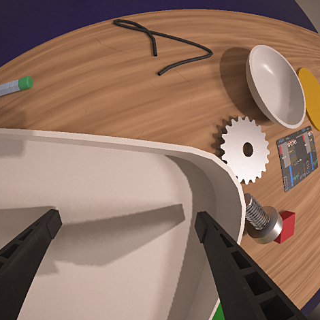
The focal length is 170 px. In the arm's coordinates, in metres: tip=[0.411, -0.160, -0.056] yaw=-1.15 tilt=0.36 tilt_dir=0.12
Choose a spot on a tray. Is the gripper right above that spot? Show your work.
Tray: pixel (105, 218)
Where the gripper would land: (125, 216)
Gap right in the picture ≈ -0.013 m
Gap up in the picture ≈ -0.001 m
Picture right, in the arm's axes = (cos(yaw), sin(yaw)) = (cos(-1.15), sin(-1.15)) = (0.408, -0.913)
Picture up, in the arm's axes = (-sin(yaw), cos(yaw)) = (0.913, 0.408)
Move = gap right × picture right + gap up × picture up = -0.013 × (0.408, -0.913) + (-0.001) × (0.913, 0.408) = (-0.006, 0.011) m
New position = tip + move = (0.411, -0.160) + (-0.006, 0.011) = (0.405, -0.149) m
Distance to move = √((-0.006)² + 0.011²) = 0.013 m
Lined up (within 0.02 m)? 0.013 < 0.02, so yes
